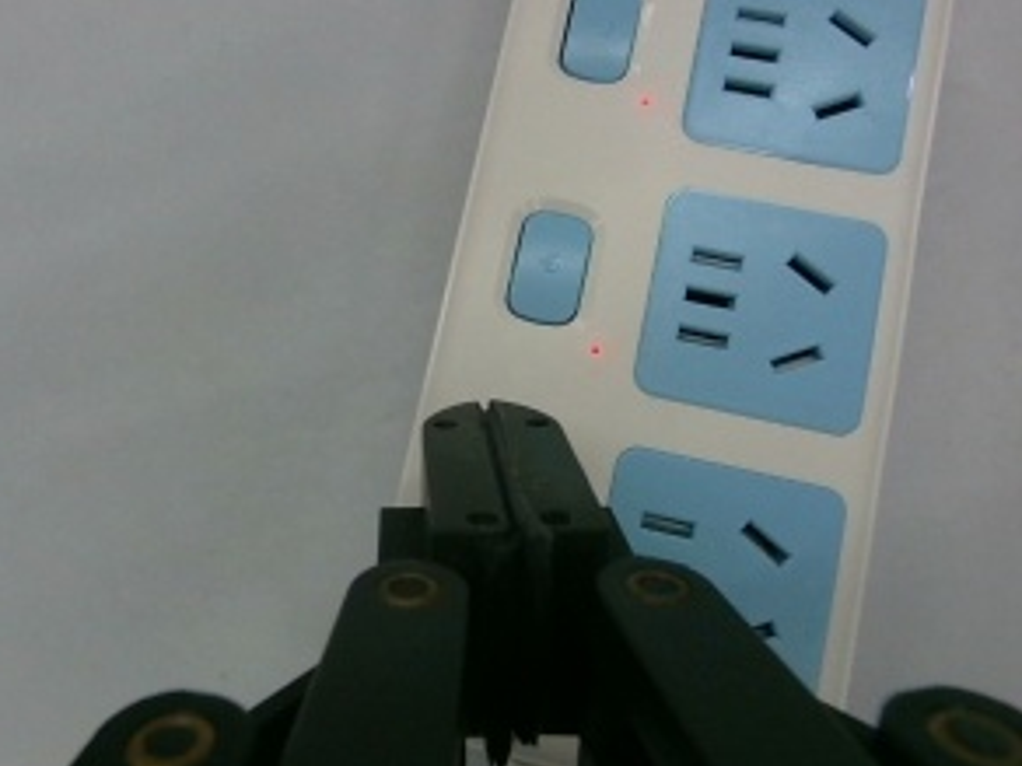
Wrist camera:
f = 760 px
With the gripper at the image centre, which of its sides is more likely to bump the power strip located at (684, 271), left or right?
right
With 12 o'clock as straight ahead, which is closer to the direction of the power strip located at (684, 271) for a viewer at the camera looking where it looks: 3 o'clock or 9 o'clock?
3 o'clock
